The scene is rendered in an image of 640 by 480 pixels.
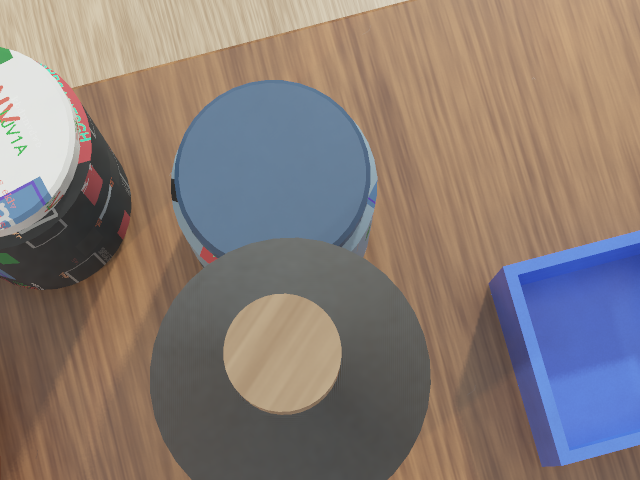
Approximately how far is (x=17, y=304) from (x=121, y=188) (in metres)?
0.084

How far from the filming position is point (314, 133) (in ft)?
1.781

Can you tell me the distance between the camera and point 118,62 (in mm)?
1644

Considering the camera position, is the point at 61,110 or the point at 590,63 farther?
the point at 590,63

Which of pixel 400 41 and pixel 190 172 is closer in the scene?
pixel 190 172

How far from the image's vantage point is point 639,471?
2.071 ft

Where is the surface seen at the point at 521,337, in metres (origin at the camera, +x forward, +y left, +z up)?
(0.596, -0.092, -0.044)

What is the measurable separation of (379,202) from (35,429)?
0.203 m

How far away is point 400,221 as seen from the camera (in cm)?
65.4

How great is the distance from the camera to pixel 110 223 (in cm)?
60.7

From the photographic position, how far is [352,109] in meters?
0.664

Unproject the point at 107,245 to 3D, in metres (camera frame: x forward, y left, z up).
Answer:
(0.623, 0.101, -0.003)

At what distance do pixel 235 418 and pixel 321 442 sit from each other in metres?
0.025

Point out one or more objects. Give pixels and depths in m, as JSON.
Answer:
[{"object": "jar", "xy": [273, 171], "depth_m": 0.540}]

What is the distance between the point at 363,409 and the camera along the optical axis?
1.216 feet

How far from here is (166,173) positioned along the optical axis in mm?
658

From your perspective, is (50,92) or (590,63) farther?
(590,63)

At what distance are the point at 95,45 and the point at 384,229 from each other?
1071 millimetres
